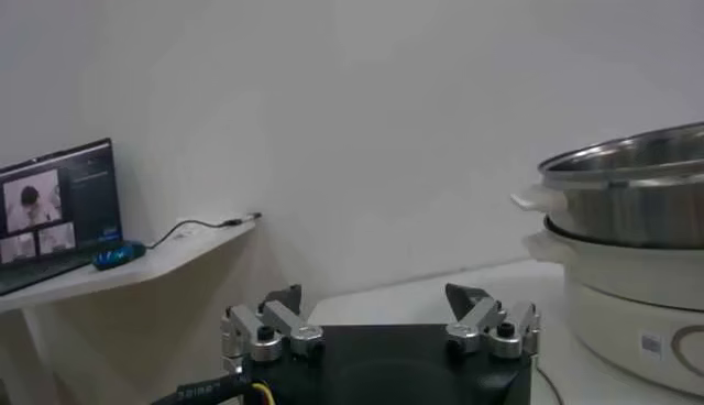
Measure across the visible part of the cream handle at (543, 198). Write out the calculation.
Actual span ≈ 6.3 cm
Edge pixels: (510, 195), (566, 201)
Span in the image = √((566 − 510)² + (201 − 195)²) = 56 px
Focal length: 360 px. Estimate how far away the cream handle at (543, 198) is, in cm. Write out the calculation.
Distance = focal length × actual span / span in the image = 360 × 6.3 / 56 = 40.5 cm
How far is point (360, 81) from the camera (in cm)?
73.7
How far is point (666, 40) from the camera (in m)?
0.64
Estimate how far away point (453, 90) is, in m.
0.72
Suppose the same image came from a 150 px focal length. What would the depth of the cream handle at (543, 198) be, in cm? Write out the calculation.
Distance = focal length × actual span / span in the image = 150 × 6.3 / 56 = 16.9 cm
